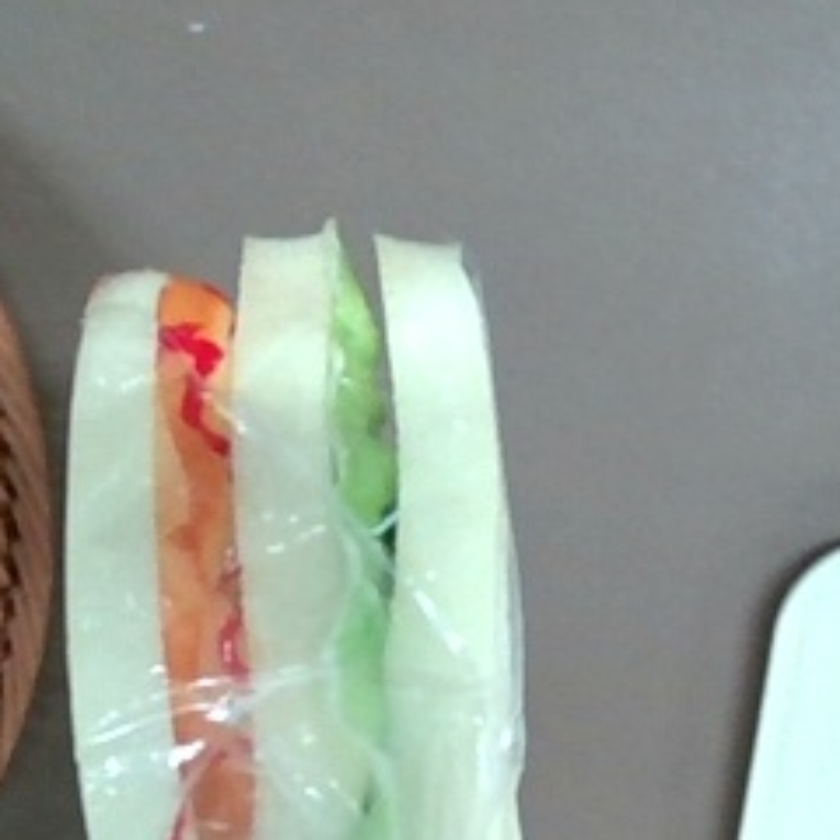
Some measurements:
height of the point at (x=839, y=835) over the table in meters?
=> 0.000 meters
